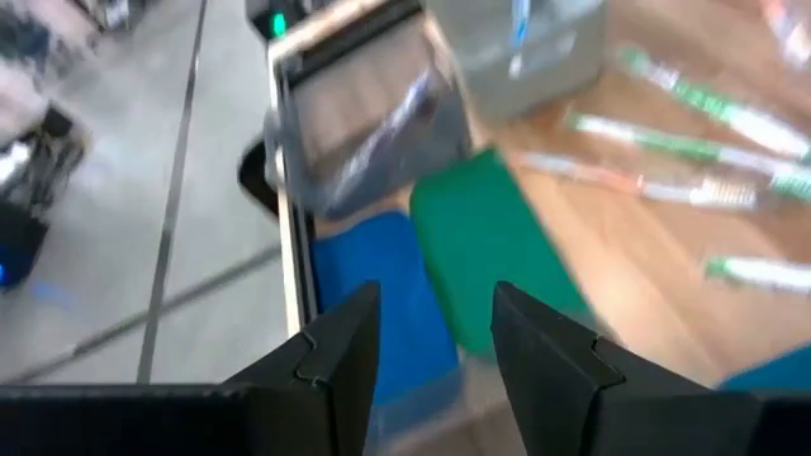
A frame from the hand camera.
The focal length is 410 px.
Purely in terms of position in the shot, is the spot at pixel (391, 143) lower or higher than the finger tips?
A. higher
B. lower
A.
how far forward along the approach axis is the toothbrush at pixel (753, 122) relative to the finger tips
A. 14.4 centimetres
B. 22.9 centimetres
B.
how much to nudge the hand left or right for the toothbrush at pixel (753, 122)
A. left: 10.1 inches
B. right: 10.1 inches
B.
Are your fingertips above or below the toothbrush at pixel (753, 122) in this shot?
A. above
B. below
B.
